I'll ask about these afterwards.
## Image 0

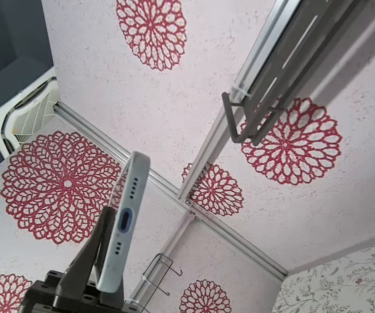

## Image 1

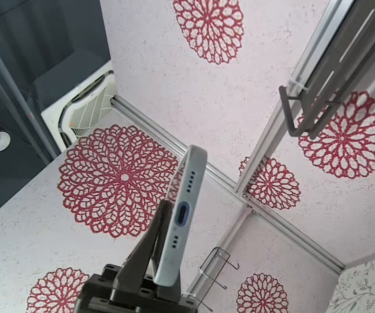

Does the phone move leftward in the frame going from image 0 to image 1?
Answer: no
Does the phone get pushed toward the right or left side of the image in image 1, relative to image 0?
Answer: right
